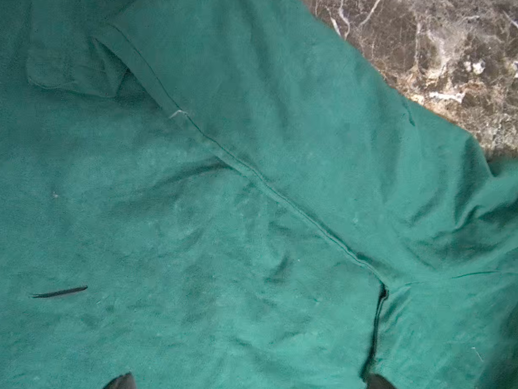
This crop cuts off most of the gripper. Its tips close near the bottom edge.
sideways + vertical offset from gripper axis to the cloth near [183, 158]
Move the gripper 4.3 cm to the left and 3.6 cm up.

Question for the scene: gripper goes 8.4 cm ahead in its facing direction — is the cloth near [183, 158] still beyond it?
Yep

